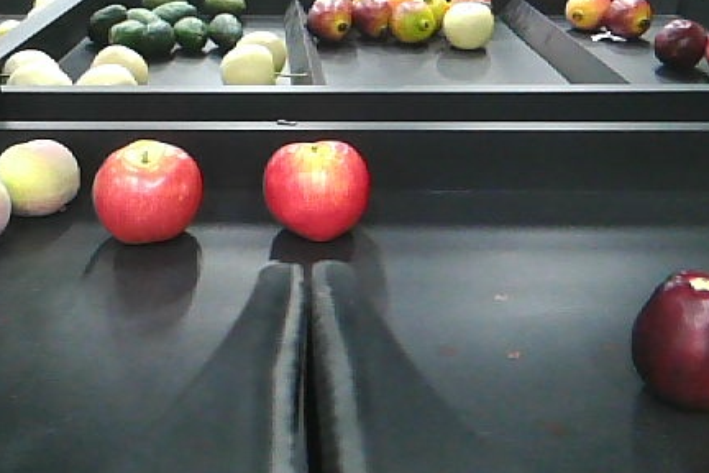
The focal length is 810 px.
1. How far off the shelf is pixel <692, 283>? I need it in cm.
8.4
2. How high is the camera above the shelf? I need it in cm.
36.4
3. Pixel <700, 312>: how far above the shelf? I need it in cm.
7.6
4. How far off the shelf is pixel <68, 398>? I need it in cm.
0.0
